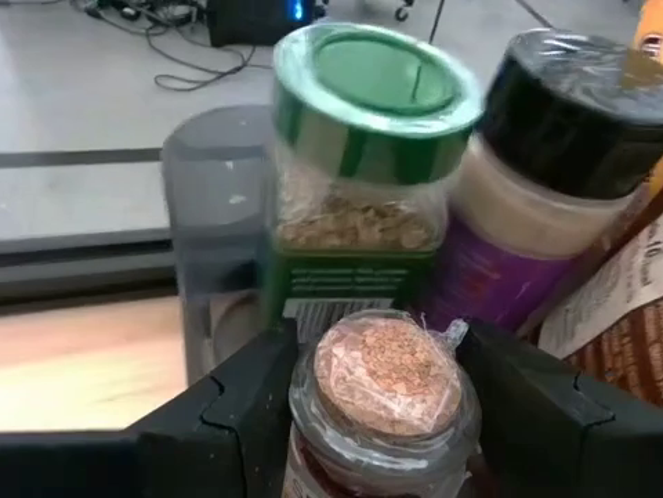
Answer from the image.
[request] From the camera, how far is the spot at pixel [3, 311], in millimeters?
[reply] Approximately 157 millimeters.
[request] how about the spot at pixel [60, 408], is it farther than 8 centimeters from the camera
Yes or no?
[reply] yes
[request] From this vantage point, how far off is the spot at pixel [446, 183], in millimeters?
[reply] Around 98 millimeters.
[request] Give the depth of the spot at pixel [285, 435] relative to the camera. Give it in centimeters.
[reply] 8.6 centimeters from the camera.
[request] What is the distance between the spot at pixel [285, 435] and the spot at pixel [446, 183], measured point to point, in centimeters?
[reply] About 6.2 centimeters, straight-line.
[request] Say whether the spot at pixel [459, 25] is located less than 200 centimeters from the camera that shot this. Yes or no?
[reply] no
